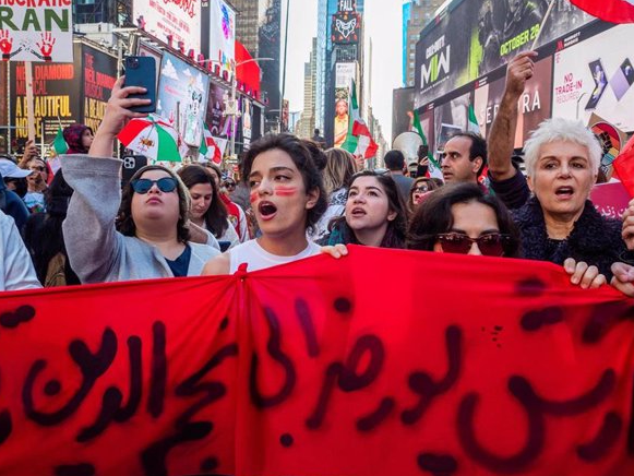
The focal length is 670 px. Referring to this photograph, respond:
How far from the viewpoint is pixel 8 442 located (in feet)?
7.84

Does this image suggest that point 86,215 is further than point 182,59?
No

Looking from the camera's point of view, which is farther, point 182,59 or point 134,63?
point 182,59

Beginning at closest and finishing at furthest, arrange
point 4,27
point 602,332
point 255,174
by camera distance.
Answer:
point 602,332
point 255,174
point 4,27

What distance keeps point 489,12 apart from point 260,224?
29206 mm

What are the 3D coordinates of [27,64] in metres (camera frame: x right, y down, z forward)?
(-2.96, -1.77, 6.86)

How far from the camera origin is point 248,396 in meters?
2.39

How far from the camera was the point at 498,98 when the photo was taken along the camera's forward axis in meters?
26.8

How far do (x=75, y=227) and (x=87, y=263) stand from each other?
17cm

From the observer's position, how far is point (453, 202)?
2.54m

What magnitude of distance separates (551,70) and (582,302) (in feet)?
66.0

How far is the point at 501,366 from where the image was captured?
2.29m

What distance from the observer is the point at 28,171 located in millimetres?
6808

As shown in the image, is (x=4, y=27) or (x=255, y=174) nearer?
(x=255, y=174)

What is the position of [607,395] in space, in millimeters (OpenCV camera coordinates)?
(956, 519, 2236)

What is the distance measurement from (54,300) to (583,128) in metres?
2.34

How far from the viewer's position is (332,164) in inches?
234

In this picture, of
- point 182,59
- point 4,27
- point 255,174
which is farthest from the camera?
point 182,59

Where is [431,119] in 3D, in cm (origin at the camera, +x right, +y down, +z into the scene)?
(713, -738, 4188)

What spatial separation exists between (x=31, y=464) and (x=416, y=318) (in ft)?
4.74

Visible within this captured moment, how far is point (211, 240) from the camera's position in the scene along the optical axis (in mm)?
4100

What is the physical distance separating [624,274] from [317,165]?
135 centimetres

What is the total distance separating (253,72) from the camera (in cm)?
7951
